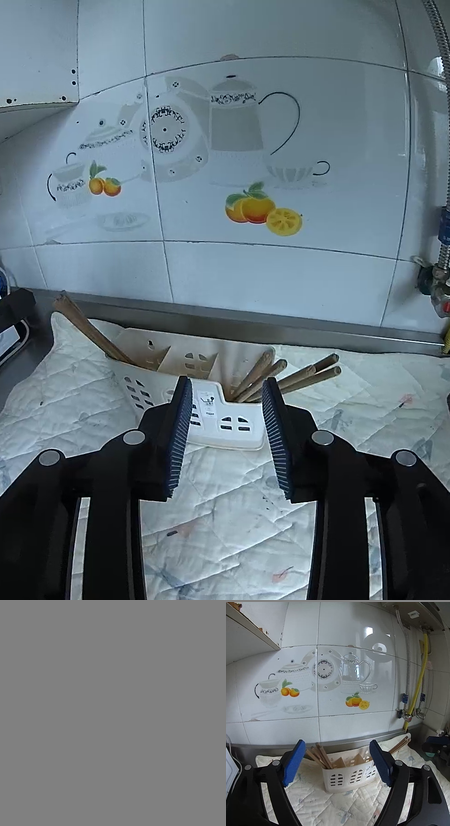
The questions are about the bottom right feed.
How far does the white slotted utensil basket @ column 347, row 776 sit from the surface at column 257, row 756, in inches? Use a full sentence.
From the surface at column 257, row 756 to the white slotted utensil basket @ column 347, row 776 it is 14.6 inches.
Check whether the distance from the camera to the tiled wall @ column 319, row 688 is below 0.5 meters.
Yes
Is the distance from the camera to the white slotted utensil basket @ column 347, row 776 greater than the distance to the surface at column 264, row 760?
No
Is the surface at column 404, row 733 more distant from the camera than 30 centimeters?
Yes
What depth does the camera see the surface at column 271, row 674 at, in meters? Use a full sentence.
Measured from the camera, the surface at column 271, row 674 is 0.287 meters away.
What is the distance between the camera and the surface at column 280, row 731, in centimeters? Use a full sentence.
The surface at column 280, row 731 has a depth from the camera of 36.0 centimeters.
